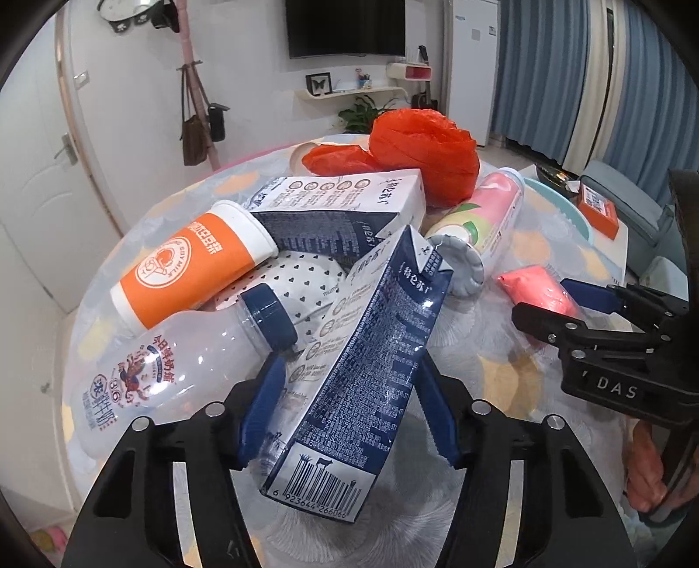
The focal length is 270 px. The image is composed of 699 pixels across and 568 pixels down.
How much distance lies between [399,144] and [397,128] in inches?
0.43

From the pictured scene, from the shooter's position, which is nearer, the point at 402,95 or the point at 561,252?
the point at 561,252

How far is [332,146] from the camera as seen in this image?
0.18m

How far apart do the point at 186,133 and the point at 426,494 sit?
57.01 inches

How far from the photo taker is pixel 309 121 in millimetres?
1618

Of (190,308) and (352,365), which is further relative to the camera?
(190,308)

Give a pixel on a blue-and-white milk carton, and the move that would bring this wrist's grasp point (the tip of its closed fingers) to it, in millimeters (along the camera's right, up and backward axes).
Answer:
(371,349), offset (8, 14, 38)

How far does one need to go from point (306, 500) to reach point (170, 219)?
292 millimetres

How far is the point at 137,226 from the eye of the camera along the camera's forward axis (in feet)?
0.79

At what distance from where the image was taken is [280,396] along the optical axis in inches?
3.66

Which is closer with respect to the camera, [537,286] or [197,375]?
[197,375]

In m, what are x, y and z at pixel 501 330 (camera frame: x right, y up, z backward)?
(0.102, -0.027, -0.160)

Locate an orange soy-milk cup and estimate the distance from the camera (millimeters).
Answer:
(192, 266), 133 millimeters

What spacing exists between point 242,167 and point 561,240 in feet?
1.22

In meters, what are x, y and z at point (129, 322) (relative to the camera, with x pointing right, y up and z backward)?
(-0.126, -0.019, -0.113)

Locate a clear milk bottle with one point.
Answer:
(174, 367)

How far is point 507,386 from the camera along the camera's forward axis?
138mm

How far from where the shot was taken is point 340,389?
8.2cm

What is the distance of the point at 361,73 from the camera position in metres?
1.57

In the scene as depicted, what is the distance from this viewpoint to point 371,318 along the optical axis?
9.4 centimetres
